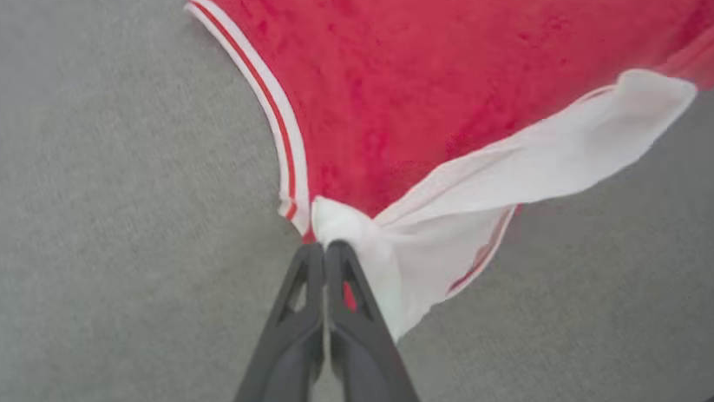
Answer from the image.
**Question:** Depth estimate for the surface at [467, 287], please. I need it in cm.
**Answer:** 23.1 centimetres from the camera.

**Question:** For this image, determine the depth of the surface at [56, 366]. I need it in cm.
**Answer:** Close to 21.6 centimetres.

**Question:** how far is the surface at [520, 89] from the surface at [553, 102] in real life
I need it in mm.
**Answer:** Roughly 19 millimetres in a straight line.

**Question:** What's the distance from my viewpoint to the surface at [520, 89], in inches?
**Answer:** I'd estimate 9.8 inches.

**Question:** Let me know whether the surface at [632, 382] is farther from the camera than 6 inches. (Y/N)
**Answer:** Y

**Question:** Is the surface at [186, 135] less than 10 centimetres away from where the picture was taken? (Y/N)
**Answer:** N

